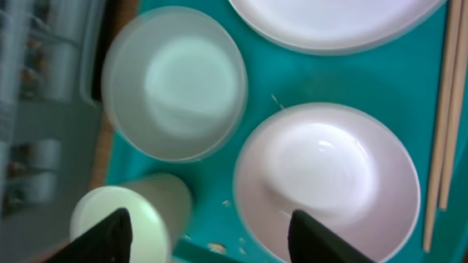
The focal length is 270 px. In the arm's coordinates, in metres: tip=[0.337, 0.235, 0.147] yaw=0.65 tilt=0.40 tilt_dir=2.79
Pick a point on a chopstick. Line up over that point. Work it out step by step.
Chopstick: pixel (455, 8)
Going straight down, the gripper lands at: (244, 154)
Error right in the image ≈ 0.148 m
Error up in the image ≈ 0.110 m
Image right, in the arm's axes = (cos(yaw), sin(yaw)) = (cos(0.65), sin(0.65)) = (0.796, 0.605)
Image up, in the arm's axes = (-sin(yaw), cos(yaw)) = (-0.605, 0.796)
Move = error right * image right + error up * image up = 0.148 * (0.796, 0.605) + 0.110 * (-0.605, 0.796) = (0.051, 0.177) m
Goal = tip + move = (0.337, 0.235) + (0.051, 0.177) = (0.388, 0.412) m
Length of the move = sqrt(0.051^2 + 0.177^2) = 0.184 m
Already lined up (within 0.02 m)? 0.184 >= 0.02, so no
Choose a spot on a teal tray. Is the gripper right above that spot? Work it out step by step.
Teal tray: pixel (380, 80)
Going straight down, the gripper lands at: (244, 154)
Error right in the image ≈ 0.104 m
Error up in the image ≈ 0.059 m
Image right, in the arm's axes = (cos(yaw), sin(yaw)) = (cos(0.65), sin(0.65)) = (0.796, 0.605)
Image up, in the arm's axes = (-sin(yaw), cos(yaw)) = (-0.605, 0.796)
Move = error right * image right + error up * image up = 0.104 * (0.796, 0.605) + 0.059 * (-0.605, 0.796) = (0.047, 0.110) m
Goal = tip + move = (0.337, 0.235) + (0.047, 0.110) = (0.384, 0.345) m
Length of the move = sqrt(0.047^2 + 0.110^2) = 0.120 m
Lined up (within 0.02 m)? 0.120 >= 0.02, so no
